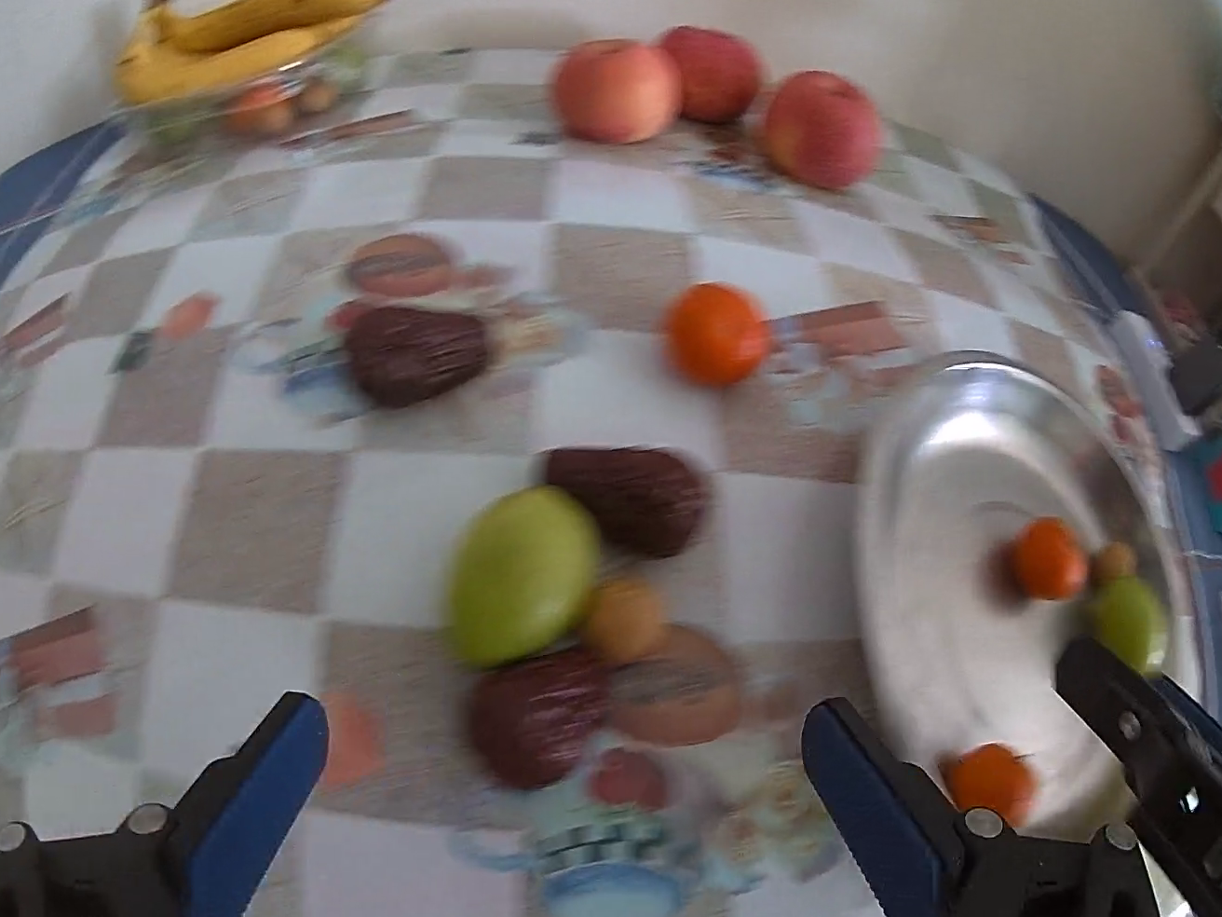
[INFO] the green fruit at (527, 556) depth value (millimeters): 148
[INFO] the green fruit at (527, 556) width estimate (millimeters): 38
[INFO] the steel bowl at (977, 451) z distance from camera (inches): 8.4
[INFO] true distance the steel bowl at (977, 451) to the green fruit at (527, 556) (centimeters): 21.6
